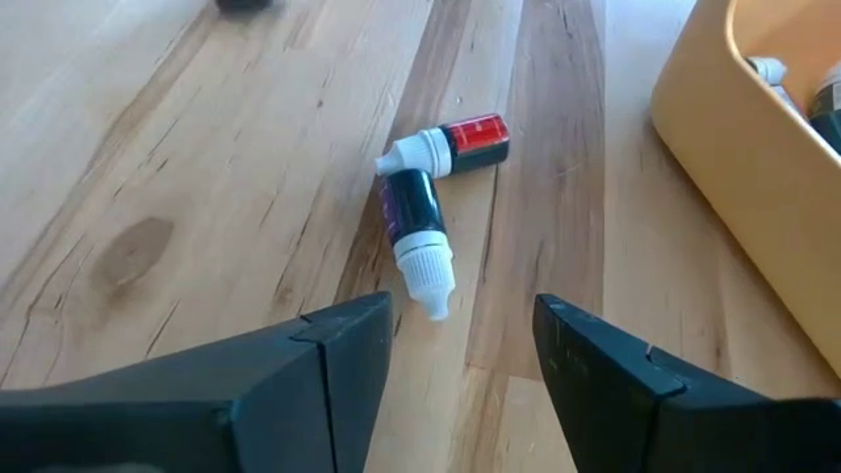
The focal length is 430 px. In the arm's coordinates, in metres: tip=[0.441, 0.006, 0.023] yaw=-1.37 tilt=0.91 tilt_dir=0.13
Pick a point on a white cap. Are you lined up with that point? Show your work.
White cap: at (422, 248)
Spot straight below the gripper: (453, 343)
Offset right in the picture ~ -0.011 m
Offset up in the picture ~ 0.024 m
Picture right, in the arm's axes = (cos(yaw), sin(yaw)) = (cos(-1.37), sin(-1.37)) = (0.199, -0.980)
Picture up, in the arm's axes = (-sin(yaw), cos(yaw)) = (0.980, 0.199)
Move = offset right * picture right + offset up * picture up = -0.011 * (0.199, -0.980) + 0.024 * (0.980, 0.199) = (0.021, 0.016) m
Goal = tip + move = (0.441, 0.006) + (0.021, 0.016) = (0.462, 0.022) m
Length of the move = sqrt(0.021**2 + 0.016**2) = 0.026 m
Lined up (within 0.02 m)? 0.026 >= 0.02, so no
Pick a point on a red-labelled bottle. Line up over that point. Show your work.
Red-labelled bottle: at (460, 146)
Spot straight below the gripper: (453, 343)
Offset right in the picture ~ 0.001 m
Offset up in the picture ~ 0.065 m
Picture right, in the arm's axes = (cos(yaw), sin(yaw)) = (cos(-1.37), sin(-1.37)) = (0.199, -0.980)
Picture up, in the arm's axes = (-sin(yaw), cos(yaw)) = (0.980, 0.199)
Move = offset right * picture right + offset up * picture up = 0.001 * (0.199, -0.980) + 0.065 * (0.980, 0.199) = (0.064, 0.012) m
Goal = tip + move = (0.441, 0.006) + (0.064, 0.012) = (0.505, 0.018) m
Length of the move = sqrt(0.064**2 + 0.012**2) = 0.065 m
Already lined up (within 0.02 m)? 0.065 >= 0.02, so no
